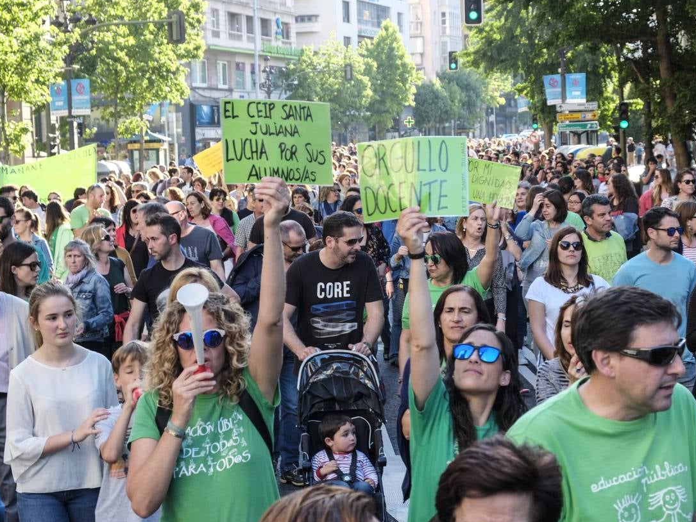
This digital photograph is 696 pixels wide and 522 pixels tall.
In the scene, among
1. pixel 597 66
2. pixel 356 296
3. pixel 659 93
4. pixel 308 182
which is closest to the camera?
pixel 308 182

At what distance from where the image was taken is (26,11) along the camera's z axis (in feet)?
88.3

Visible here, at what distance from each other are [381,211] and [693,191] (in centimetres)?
945

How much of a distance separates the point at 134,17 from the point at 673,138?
2865 cm

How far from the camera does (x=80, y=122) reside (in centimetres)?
4280

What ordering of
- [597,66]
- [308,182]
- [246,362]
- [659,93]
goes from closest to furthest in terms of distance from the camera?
[246,362]
[308,182]
[659,93]
[597,66]

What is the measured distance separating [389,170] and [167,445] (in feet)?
7.88

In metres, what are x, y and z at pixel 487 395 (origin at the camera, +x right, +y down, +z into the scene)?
(0.51, 0.49, 4.41)

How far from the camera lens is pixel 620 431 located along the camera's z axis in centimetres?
325

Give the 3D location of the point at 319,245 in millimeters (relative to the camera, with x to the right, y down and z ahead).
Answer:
(-270, -141, 11345)

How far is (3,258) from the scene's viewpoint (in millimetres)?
7818

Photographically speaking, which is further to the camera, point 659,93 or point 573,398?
point 659,93

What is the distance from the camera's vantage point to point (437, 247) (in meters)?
7.75

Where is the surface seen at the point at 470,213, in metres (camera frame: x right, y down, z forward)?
(1.03, -0.40, 10.13)

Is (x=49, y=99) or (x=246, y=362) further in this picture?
(x=49, y=99)

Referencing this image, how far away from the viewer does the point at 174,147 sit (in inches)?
2936

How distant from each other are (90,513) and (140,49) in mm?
44629

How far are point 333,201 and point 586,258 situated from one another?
9307 millimetres

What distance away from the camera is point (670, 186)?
52.0 ft

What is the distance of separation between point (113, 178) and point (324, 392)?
14355 millimetres

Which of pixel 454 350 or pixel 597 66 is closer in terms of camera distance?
pixel 454 350

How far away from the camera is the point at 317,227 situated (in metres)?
13.0

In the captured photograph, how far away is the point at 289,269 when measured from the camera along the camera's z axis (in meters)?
8.04
